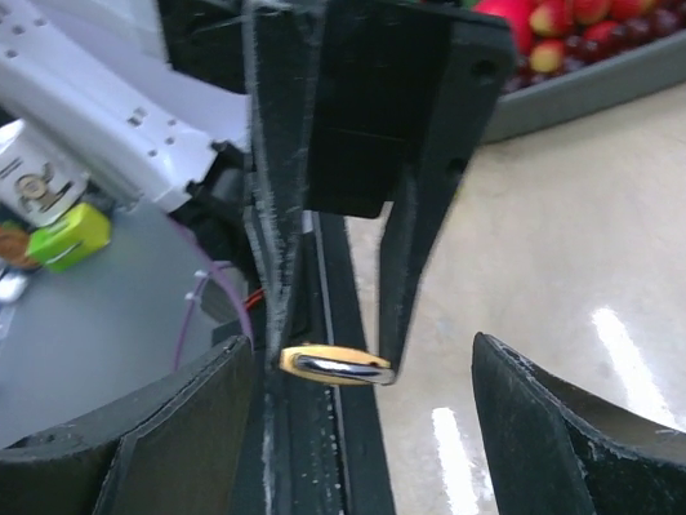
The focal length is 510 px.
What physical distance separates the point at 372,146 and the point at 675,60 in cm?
37.2

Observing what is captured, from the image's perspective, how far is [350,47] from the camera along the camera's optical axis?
0.168 metres

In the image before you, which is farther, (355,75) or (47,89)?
(47,89)

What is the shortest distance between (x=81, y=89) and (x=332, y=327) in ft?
0.927

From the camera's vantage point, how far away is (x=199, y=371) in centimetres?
10.9

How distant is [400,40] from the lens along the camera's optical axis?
0.164m

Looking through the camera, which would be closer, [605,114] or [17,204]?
[605,114]

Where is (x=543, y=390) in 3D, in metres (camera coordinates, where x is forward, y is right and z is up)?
(0.094, 0.038, -0.025)

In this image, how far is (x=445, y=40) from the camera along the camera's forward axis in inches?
6.42

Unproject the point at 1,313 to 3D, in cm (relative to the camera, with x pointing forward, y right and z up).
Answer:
(79.5, -52.6, -8.6)

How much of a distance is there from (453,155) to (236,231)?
0.316m

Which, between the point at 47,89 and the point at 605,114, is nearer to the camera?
the point at 47,89

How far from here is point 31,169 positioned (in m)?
0.717

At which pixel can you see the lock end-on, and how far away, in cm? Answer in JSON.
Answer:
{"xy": [335, 364], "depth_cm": 17.1}

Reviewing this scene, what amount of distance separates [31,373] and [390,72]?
681 mm

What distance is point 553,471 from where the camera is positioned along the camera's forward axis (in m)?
0.079

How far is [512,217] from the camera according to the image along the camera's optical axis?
458 mm

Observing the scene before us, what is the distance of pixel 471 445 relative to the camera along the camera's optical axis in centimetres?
35.9
